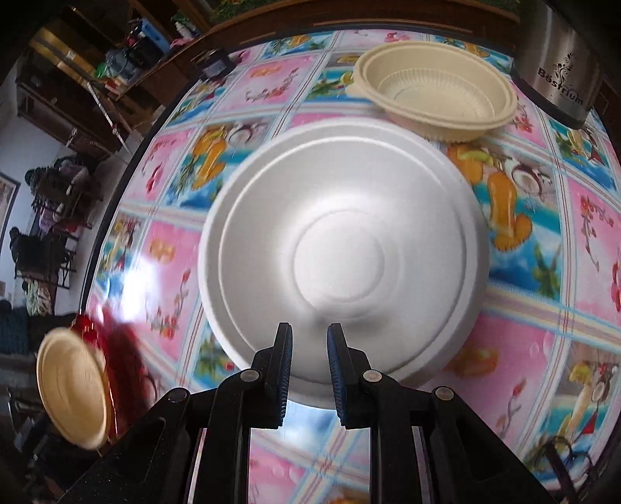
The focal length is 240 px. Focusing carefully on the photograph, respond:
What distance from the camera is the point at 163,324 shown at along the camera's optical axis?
0.204 m

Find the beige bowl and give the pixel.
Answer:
(72,387)

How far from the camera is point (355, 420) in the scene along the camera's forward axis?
0.203 feet

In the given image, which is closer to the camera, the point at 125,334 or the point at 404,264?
the point at 404,264

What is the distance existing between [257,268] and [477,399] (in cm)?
17.2

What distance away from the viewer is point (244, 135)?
231 mm

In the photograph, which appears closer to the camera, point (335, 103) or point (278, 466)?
point (278, 466)

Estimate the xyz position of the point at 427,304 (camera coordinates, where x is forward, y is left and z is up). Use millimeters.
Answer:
(117, -65, -20)

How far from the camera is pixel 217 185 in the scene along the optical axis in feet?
0.729

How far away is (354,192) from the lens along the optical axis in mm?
147

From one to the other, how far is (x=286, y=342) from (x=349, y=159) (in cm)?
11.4

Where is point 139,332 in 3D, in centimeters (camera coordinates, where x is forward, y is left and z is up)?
(21.6, 19.0, -7.4)

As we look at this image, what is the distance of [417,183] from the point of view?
125 millimetres

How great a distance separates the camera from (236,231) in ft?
0.484

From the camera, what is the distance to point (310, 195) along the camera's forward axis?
15.2 centimetres

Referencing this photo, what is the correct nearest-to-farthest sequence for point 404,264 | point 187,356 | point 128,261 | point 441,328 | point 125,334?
point 441,328 → point 404,264 → point 187,356 → point 125,334 → point 128,261

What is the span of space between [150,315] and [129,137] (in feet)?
7.626

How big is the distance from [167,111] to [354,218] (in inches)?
18.81
